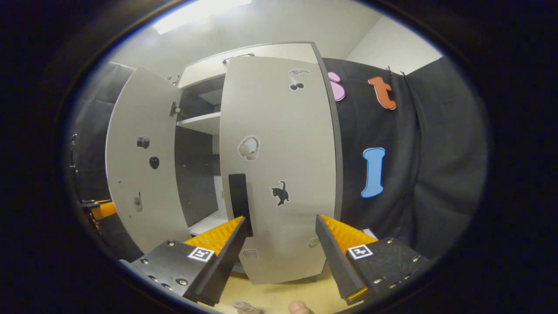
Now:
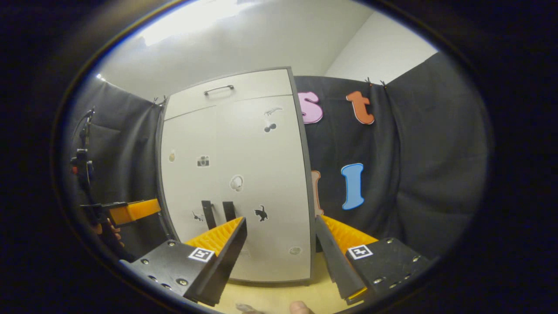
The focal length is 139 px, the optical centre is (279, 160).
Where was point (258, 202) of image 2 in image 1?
[278, 177]
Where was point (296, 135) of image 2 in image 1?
[325, 101]
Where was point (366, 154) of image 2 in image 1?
[387, 140]
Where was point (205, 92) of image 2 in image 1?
[224, 60]
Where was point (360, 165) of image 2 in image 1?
[382, 149]
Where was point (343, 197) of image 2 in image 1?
[363, 183]
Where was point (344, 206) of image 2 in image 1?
[363, 193]
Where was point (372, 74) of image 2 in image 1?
[392, 64]
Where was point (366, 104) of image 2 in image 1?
[388, 90]
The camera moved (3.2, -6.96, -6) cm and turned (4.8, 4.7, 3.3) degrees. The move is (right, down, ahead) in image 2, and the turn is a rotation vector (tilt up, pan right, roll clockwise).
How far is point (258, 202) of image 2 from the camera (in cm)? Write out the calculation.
Match in image 1: (278, 177)
Lens distortion: too large to triangulate
Depth ≈ 38.6 cm
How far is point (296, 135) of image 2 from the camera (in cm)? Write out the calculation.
Match in image 1: (325, 101)
Lens distortion: too large to triangulate
Depth ≈ 40.6 cm
